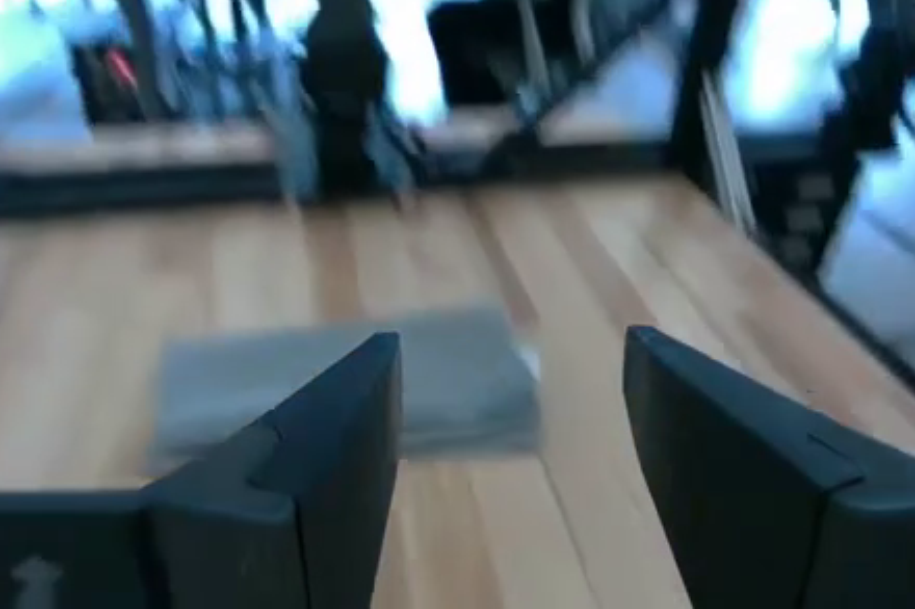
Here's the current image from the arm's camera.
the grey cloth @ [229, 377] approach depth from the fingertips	11 in
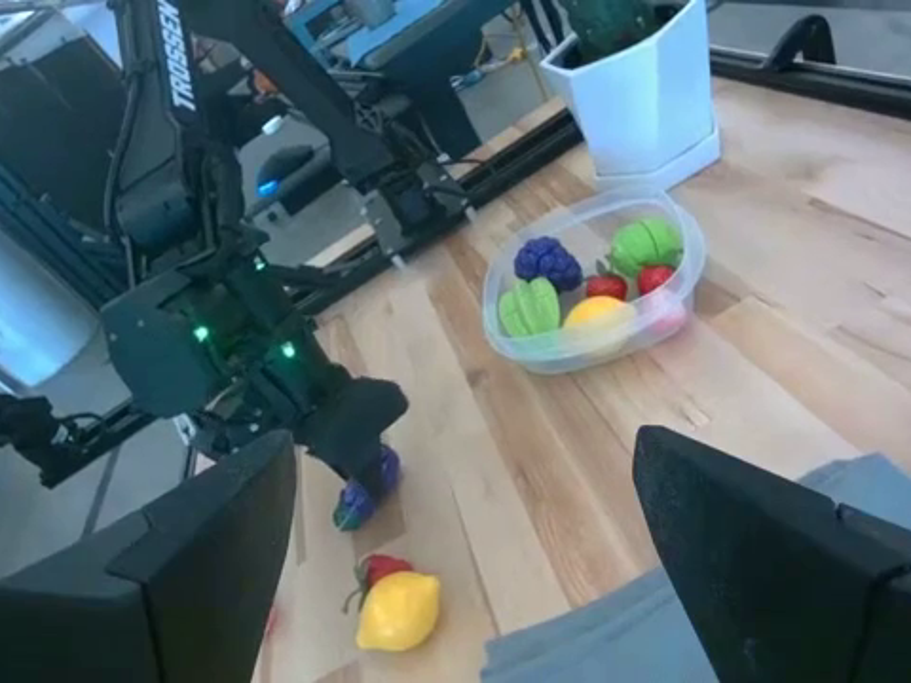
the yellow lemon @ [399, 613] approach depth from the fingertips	7 in
